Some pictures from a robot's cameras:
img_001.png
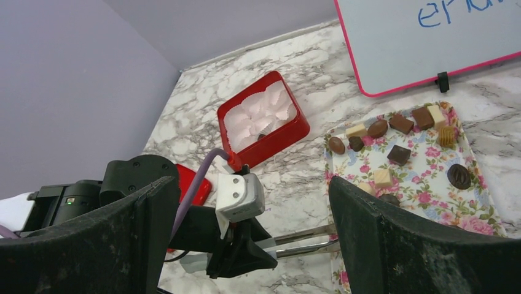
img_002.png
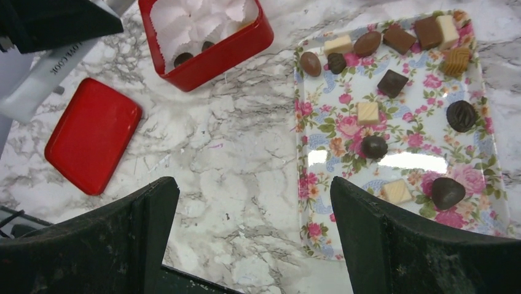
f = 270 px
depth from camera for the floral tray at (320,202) Approximately 33.9 centimeters
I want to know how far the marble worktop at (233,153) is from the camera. Approximately 39.7 centimeters
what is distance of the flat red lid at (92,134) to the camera Approximately 50.0 centimeters
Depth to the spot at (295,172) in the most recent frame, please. Approximately 36.0 centimeters
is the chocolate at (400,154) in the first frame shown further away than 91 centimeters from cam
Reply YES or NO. NO
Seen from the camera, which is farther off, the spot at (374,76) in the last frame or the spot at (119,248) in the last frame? The spot at (374,76) in the last frame
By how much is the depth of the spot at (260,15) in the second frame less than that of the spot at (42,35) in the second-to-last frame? 35.9 centimeters
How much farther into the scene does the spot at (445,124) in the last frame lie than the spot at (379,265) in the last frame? Approximately 22.0 centimeters
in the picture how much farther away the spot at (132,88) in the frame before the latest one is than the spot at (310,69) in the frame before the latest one Approximately 27.3 centimeters
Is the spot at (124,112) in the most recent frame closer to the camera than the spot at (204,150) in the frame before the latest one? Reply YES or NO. YES
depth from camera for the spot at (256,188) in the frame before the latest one Approximately 27.1 centimeters
